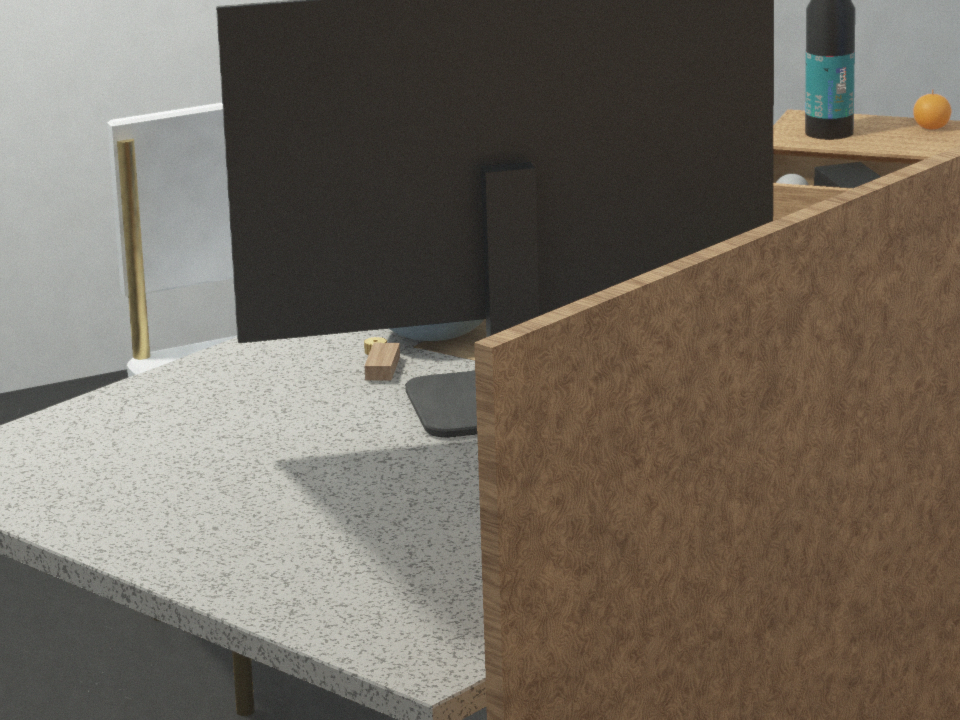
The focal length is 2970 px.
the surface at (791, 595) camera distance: 2.86 meters
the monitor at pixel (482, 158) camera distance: 3.22 meters
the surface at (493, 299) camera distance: 3.25 meters
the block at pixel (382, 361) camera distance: 3.41 meters
